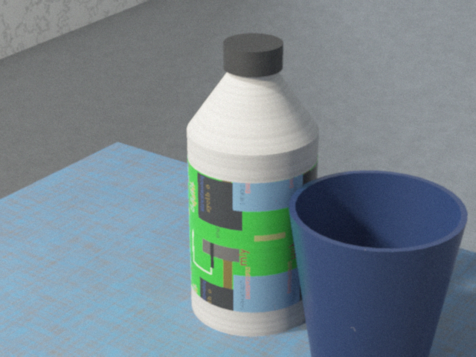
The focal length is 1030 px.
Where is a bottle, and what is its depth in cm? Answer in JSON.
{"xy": [248, 192], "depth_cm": 51.0}
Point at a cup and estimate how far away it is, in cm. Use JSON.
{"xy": [372, 281], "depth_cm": 46.7}
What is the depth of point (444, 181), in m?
2.808
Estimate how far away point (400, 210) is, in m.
0.532
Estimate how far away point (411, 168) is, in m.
2.882
